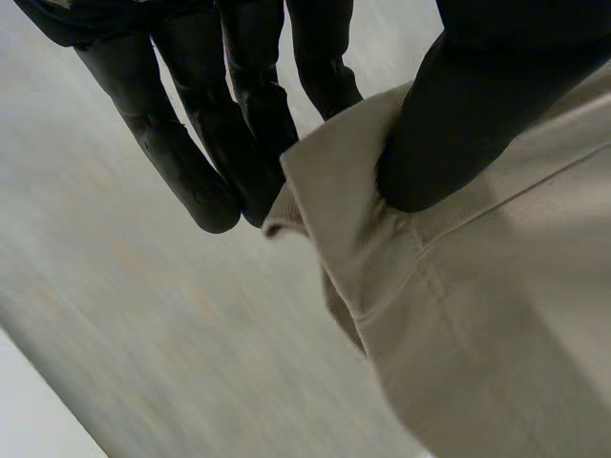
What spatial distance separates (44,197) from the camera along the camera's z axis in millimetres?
637

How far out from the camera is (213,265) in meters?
0.65

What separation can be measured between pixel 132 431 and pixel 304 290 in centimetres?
37.1

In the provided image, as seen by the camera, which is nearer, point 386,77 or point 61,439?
point 61,439

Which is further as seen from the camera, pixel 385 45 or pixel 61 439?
pixel 385 45

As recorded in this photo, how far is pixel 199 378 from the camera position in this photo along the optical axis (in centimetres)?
63.0

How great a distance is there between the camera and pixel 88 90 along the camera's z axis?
2.130 feet

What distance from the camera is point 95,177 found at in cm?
64.4

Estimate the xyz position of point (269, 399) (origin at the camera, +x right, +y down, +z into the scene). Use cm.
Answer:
(-6.2, 28.3, 63.1)

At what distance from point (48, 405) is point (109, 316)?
0.16 m

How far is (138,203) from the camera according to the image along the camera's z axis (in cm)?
64.5

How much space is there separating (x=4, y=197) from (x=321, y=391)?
0.63 m

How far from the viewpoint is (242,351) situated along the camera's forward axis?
2.089ft

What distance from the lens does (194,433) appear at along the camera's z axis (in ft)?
2.04

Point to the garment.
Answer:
[496,323]

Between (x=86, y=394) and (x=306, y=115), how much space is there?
24.35 inches

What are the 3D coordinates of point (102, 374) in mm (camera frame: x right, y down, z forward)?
(-343, 240, 626)
